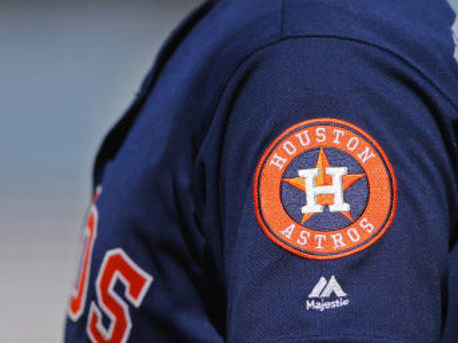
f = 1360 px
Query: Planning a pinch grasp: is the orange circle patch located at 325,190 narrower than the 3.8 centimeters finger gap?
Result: No.
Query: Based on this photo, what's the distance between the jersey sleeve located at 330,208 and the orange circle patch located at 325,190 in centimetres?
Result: About 1.3 centimeters.
